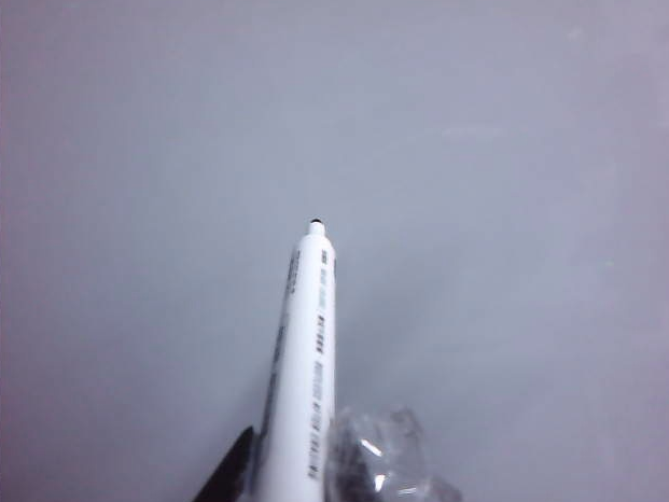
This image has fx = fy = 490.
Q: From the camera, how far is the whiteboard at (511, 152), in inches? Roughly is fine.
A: 11in
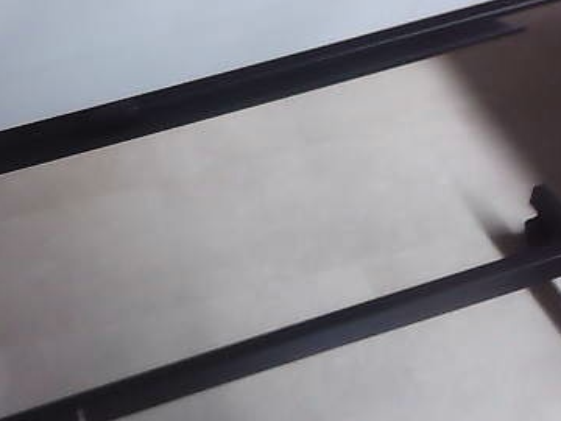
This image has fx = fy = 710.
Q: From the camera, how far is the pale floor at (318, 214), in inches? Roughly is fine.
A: 53in
